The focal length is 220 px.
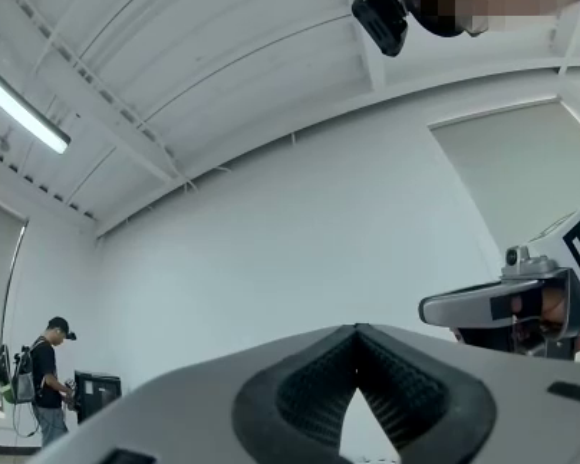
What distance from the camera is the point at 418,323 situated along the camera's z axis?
0.799m

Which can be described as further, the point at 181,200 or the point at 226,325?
the point at 181,200

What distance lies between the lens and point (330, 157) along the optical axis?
1.386 meters

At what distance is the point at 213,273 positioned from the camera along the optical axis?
1.502 meters

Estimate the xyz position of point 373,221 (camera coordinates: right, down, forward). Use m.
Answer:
(0.438, -0.050, 1.079)

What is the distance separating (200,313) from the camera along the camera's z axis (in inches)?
56.60

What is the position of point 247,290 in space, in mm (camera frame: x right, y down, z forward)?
(-257, 349, 1313)

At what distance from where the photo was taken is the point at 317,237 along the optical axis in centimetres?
121.0

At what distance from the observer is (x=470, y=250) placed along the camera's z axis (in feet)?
2.578

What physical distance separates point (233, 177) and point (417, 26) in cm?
174.8

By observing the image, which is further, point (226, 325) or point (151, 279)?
point (151, 279)

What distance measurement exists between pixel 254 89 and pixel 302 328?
154.7 centimetres

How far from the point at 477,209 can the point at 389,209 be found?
0.470 metres

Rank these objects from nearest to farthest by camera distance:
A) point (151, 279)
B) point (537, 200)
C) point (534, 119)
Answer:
point (537, 200) → point (534, 119) → point (151, 279)

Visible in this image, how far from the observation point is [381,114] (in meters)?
1.331

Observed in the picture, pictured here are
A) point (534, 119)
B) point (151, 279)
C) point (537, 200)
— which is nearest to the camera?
point (537, 200)

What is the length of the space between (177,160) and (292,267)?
153.4cm

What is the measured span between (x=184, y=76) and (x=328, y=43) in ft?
3.230

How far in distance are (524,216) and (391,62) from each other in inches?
51.50

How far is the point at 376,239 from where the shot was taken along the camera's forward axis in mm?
1038

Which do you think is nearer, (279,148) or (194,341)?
(194,341)

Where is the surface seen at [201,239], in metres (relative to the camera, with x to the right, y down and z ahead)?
(-0.677, 0.059, 1.688)

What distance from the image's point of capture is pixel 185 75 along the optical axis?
1261 millimetres
